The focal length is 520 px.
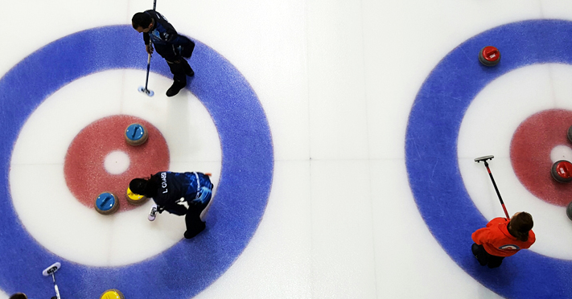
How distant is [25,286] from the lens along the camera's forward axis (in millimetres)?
4542

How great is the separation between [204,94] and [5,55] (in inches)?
83.6

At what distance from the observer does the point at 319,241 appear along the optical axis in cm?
465

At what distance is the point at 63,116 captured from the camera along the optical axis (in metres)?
5.07

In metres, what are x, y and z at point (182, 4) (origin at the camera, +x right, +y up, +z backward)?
(-1.09, 1.53, -5.54)

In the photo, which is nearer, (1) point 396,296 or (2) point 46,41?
(1) point 396,296

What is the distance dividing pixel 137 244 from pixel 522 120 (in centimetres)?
376

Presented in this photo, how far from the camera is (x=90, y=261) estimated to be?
4.61m

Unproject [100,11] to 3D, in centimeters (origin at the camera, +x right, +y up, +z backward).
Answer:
(-193, 144, -550)

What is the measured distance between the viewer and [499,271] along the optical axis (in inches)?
175

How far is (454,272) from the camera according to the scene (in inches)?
176

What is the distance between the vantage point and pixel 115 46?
209 inches

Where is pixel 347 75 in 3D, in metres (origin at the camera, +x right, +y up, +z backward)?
(0.63, 0.74, -5.19)

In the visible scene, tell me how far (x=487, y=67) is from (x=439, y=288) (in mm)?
2217

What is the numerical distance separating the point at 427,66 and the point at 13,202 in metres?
4.15

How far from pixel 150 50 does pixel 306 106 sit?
1.54 metres

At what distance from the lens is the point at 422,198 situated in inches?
185

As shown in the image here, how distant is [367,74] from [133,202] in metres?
2.57

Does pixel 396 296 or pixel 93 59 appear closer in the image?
pixel 396 296

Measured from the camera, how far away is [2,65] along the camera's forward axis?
17.5ft
